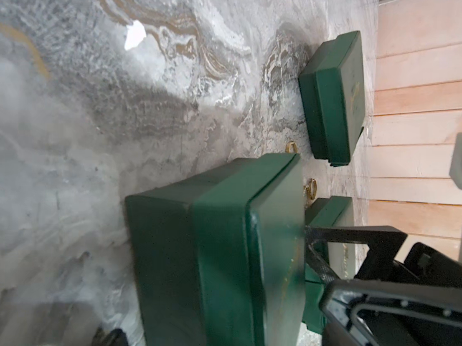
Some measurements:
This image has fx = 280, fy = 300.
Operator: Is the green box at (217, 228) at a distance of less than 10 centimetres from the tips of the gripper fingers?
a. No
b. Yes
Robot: b
